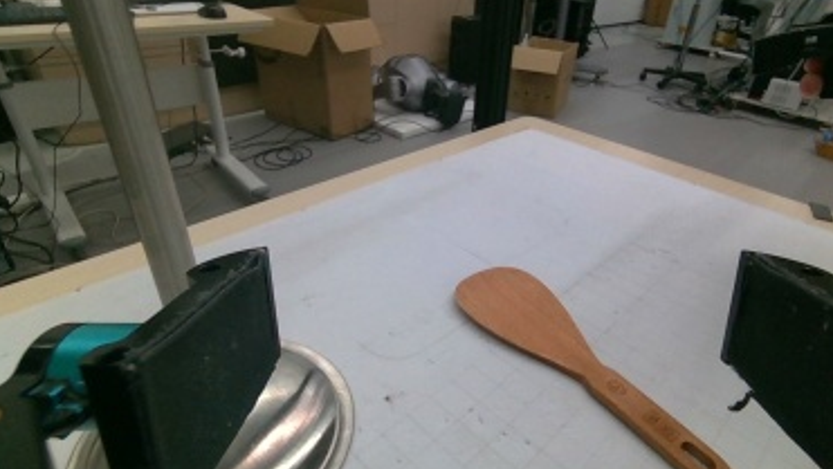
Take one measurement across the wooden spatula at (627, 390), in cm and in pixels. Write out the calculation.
Real span ≈ 21.4 cm
Endpoints: (474, 276), (729, 467)
Span in pixels = √((729 - 474)² + (467 - 276)²) = 319 px
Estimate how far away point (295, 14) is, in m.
2.273
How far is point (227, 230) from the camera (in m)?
0.464
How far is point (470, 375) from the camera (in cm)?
32.4
